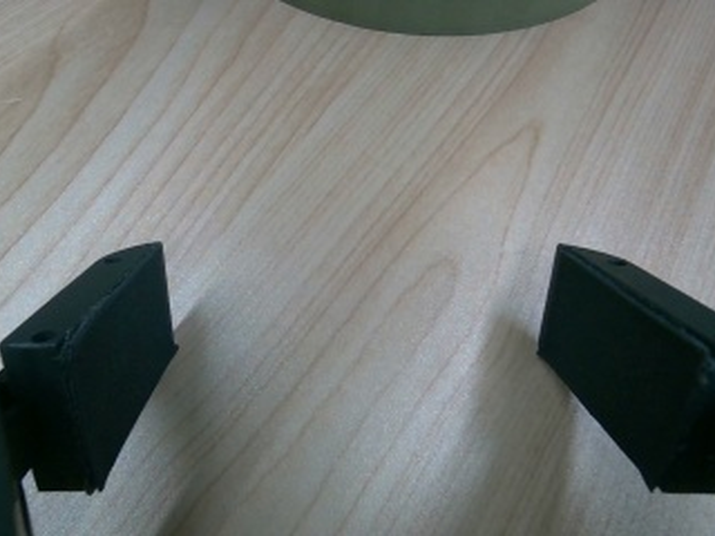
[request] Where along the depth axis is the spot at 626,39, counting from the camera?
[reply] Its depth is about 15.1 cm.
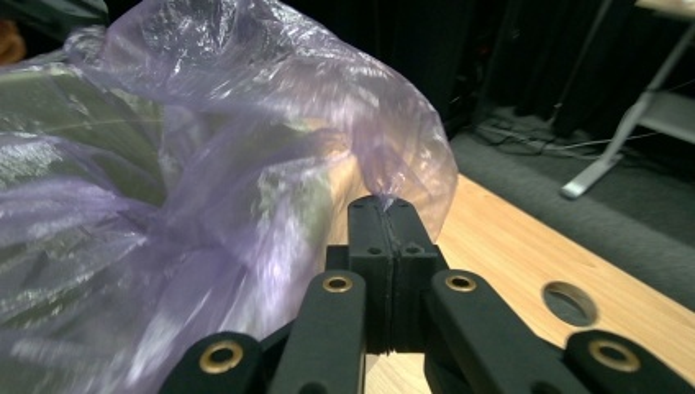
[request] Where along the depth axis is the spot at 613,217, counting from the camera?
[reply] Its depth is about 140.2 cm.
